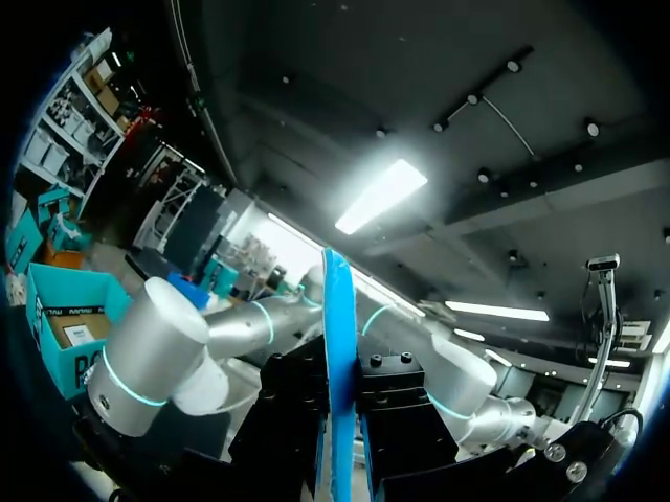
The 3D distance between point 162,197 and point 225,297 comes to 3.50 metres.
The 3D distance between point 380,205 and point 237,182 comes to 4.18 metres.
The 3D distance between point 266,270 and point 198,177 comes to 2.69 metres.
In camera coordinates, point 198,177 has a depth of 3.95 metres.
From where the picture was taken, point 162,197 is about 3.52 metres away.
